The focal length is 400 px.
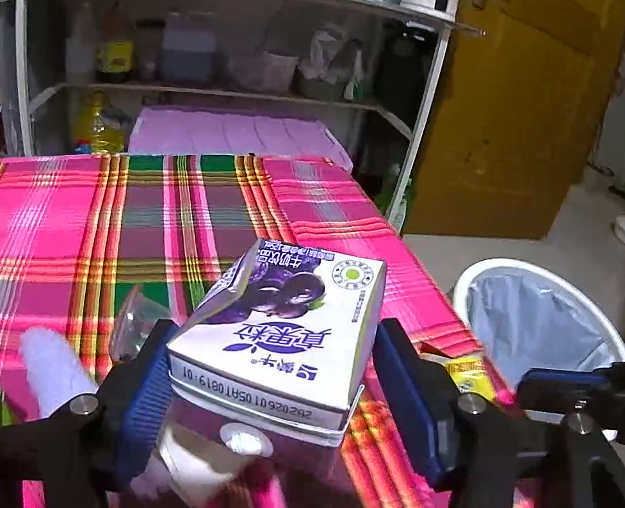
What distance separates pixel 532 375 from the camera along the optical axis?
0.600 ft

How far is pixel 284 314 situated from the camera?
114 mm

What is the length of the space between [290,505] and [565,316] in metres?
0.412

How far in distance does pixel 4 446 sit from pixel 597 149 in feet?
11.081

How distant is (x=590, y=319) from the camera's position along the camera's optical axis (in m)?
0.388

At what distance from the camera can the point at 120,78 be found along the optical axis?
0.963 metres

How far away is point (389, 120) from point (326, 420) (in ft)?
3.728

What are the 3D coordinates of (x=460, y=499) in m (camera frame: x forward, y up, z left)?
(0.055, -0.042, -0.026)

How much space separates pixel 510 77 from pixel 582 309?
3.146ft

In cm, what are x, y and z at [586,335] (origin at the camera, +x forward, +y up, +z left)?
(38.7, -10.5, -33.4)

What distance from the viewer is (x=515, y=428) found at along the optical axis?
2.72 inches

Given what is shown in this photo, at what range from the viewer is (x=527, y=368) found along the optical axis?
436mm

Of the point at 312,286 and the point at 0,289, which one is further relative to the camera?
the point at 0,289

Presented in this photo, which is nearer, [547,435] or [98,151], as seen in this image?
[547,435]

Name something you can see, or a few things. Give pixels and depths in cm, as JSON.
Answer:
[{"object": "yellow door", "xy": [540, 32], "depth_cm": 97.2}, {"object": "purple-and-white milk carton", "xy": [284, 339], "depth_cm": 10.5}]

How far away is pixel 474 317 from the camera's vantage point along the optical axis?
16.94 inches

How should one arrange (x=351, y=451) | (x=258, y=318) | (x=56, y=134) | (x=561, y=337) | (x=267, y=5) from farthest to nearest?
(x=267, y=5) > (x=56, y=134) > (x=561, y=337) > (x=351, y=451) > (x=258, y=318)

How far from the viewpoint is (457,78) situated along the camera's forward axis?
1.026m
